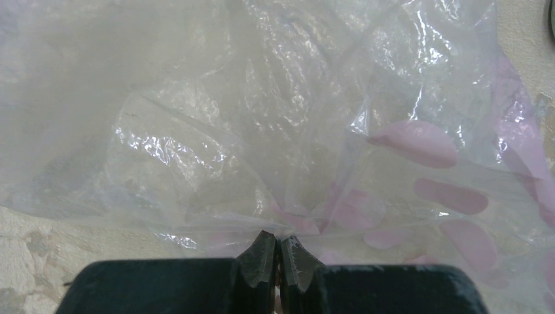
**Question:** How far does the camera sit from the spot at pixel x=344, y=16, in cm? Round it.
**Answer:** roughly 16 cm

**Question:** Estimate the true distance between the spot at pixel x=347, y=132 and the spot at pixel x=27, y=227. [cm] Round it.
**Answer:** roughly 20 cm

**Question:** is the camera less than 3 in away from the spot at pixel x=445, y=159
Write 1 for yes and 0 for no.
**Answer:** 0

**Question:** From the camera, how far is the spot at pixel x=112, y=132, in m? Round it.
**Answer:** roughly 0.16 m

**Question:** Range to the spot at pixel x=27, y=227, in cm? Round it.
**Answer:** roughly 17 cm

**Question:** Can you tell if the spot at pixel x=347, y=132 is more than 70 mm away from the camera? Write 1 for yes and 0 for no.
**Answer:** 1

